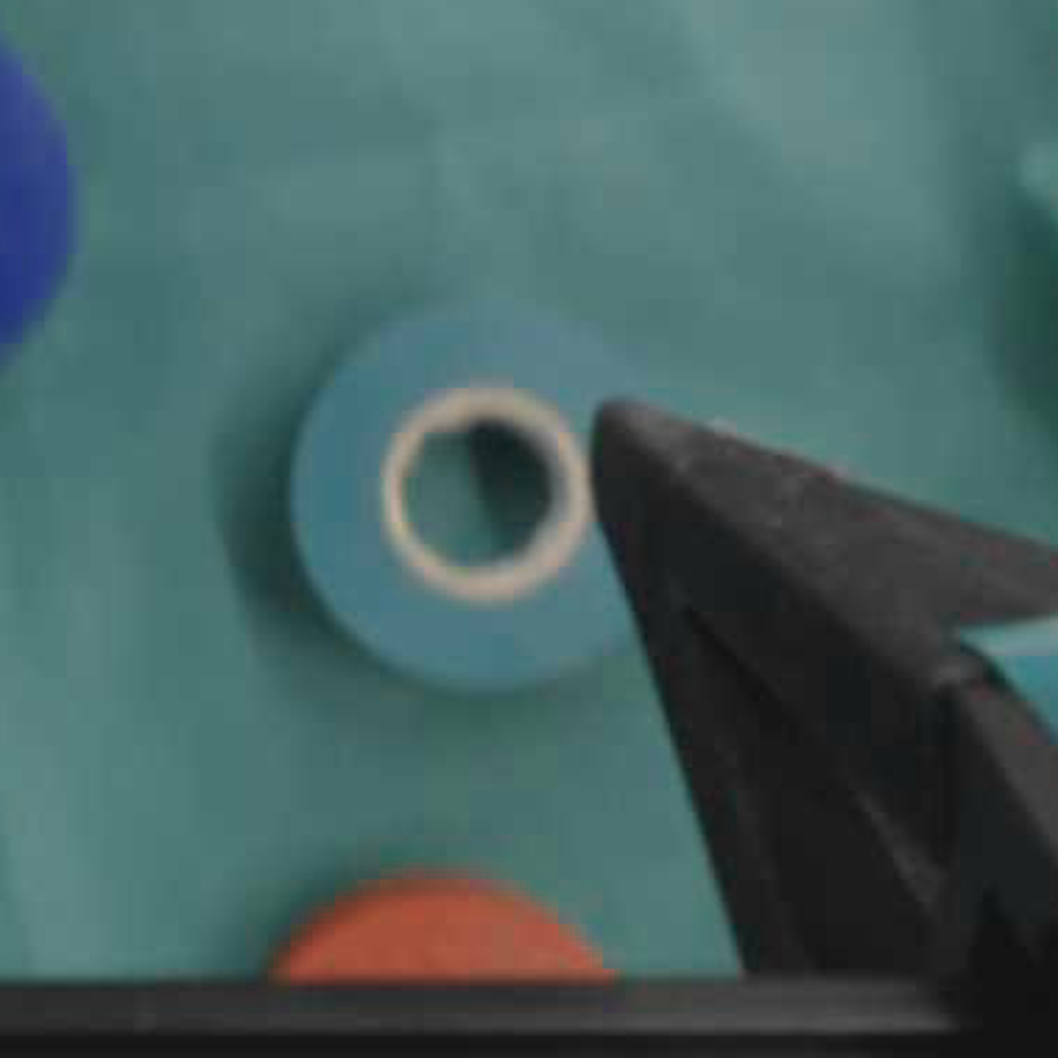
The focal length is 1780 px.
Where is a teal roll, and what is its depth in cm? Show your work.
Pixel: (503, 623)
Opposite edges: (455, 687), (468, 304)
Span in the image = √((468 − 455)² + (687 − 304)²) = 383 px
Physical span ≈ 7.3 cm
Distance = focal length × physical span / span in the image = 1780 × 7.3 / 383 = 33.9 cm
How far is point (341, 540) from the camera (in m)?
0.33
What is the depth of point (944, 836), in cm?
9.4
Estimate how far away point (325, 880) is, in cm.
33.9
